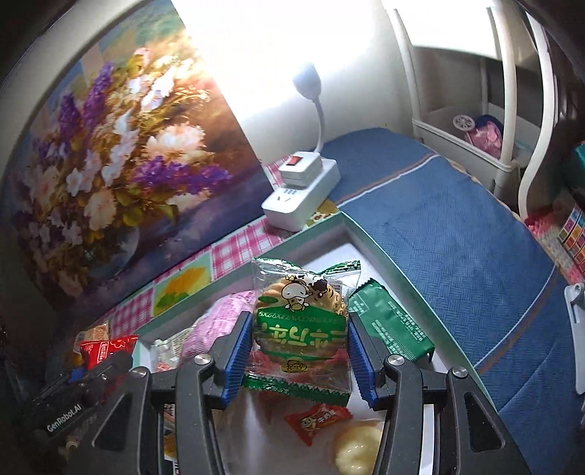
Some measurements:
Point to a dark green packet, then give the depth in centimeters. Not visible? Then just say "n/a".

(391, 322), 13.8 centimetres

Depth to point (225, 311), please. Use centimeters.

16.7 centimetres

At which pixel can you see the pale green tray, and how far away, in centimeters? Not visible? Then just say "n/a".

(367, 240), 18.9 centimetres

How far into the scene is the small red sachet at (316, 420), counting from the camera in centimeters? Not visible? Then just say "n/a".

12.1 centimetres

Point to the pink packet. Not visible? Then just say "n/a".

(219, 318)

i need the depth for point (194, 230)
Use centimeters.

29.3 centimetres

